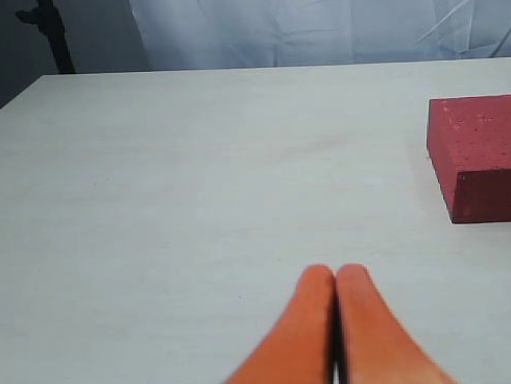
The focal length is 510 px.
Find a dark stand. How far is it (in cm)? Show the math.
Pixel: (44, 3)
Endpoints: (17, 17), (53, 5)
Apparent size = sqrt((53 - 17)^2 + (17 - 5)^2) = 38 px
Actual size: about 5.2 cm
Depth = focal length * actual size / apparent size = 510 * 5.2 / 38 = 69.8 cm
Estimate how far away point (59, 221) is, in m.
0.429
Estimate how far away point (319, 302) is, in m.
0.096
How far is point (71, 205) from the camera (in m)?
0.448
